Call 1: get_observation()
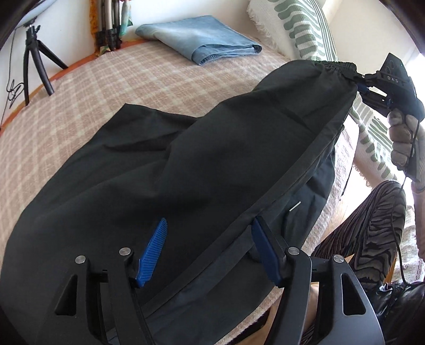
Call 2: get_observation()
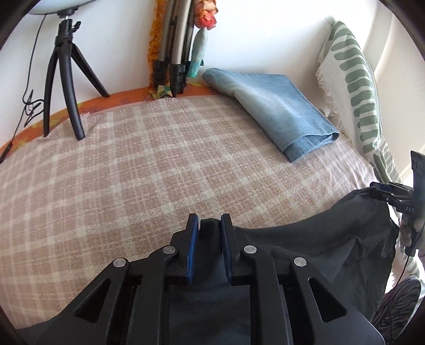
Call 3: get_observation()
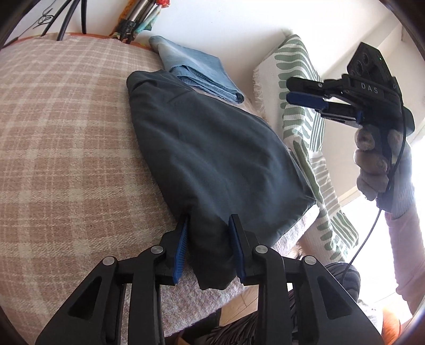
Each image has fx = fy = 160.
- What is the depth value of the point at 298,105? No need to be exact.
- about 18 cm
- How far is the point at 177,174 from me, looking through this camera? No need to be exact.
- about 12 cm
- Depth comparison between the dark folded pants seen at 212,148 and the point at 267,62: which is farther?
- the point at 267,62
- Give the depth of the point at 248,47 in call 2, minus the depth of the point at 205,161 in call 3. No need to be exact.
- 17 cm
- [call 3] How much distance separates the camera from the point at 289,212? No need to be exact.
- about 16 cm
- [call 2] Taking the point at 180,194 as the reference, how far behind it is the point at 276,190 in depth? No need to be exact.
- about 3 cm
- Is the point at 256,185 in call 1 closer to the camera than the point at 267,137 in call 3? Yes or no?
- yes
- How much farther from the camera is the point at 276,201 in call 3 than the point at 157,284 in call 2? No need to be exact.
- 11 cm
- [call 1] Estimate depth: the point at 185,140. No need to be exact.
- about 16 cm
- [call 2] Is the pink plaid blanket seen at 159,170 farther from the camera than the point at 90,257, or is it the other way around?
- the pink plaid blanket seen at 159,170
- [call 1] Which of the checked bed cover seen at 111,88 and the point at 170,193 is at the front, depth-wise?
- the point at 170,193
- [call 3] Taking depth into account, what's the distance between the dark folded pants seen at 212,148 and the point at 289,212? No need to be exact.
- about 11 cm
